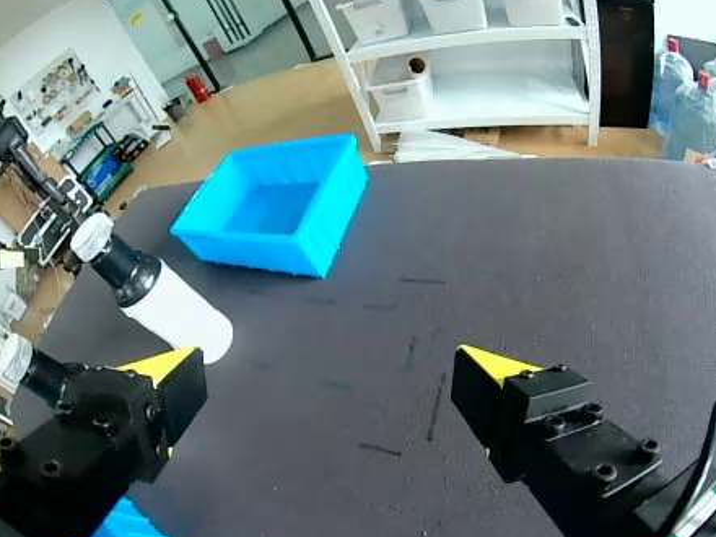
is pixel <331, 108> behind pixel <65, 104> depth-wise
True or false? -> false
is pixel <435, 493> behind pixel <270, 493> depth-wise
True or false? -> false
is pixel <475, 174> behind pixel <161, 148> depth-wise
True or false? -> false
